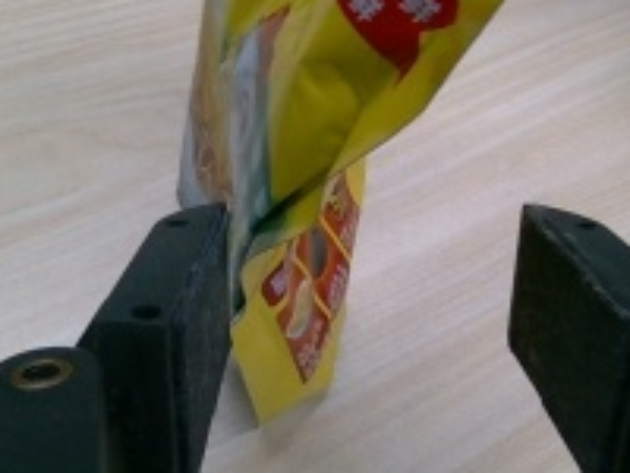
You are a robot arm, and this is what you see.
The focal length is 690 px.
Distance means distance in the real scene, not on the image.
Q: Quick check: how far is the spot at pixel column 162, row 77 from the spot at pixel column 297, row 93?
A: 16.0 cm
Q: Where along the depth axis is the spot at pixel column 143, row 439, counting from the camera?
A: 8.1 cm
Q: the spot at pixel column 373, row 7 or the spot at pixel column 11, row 45 nearer to camera
A: the spot at pixel column 373, row 7
Q: I'd like the distance from the camera to the spot at pixel column 250, row 297.
A: 11.6 cm
Q: Work out how far the spot at pixel column 389, row 244 is from the spot at pixel column 250, row 297.
A: 10.0 cm
